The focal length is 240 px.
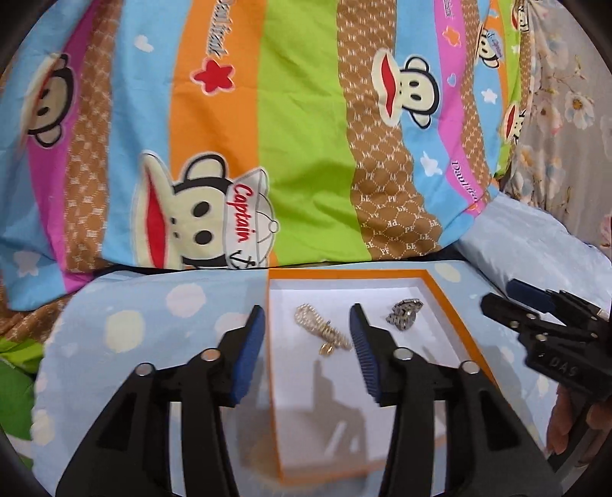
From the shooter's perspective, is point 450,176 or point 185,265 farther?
point 450,176

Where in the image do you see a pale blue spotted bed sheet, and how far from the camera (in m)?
[134, 317], 0.195 m

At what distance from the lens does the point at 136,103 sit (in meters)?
0.208

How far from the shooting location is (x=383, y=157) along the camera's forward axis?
0.371m

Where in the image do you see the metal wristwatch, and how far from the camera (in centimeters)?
(403, 315), 24.2 centimeters

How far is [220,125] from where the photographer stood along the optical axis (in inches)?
11.12

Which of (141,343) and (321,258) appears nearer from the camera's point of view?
(141,343)

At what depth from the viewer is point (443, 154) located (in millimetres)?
446

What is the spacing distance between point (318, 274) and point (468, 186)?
469 millimetres

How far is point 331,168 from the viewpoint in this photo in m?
0.342

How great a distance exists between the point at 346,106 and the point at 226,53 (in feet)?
0.721

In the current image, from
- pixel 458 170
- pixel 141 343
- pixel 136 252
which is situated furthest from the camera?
pixel 458 170

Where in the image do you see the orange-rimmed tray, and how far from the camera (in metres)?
[427, 344], 0.221 metres

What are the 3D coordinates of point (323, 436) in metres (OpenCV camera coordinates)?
(0.013, 0.145, 0.139)

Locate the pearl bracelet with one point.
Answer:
(321,330)

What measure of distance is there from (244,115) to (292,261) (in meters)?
0.226

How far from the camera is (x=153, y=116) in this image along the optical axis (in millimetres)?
228

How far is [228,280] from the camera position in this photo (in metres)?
0.265

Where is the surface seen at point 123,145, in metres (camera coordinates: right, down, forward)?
(-0.255, -0.145, 0.233)

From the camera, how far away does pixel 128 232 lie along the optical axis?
261 mm

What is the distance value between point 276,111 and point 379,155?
18.6 cm
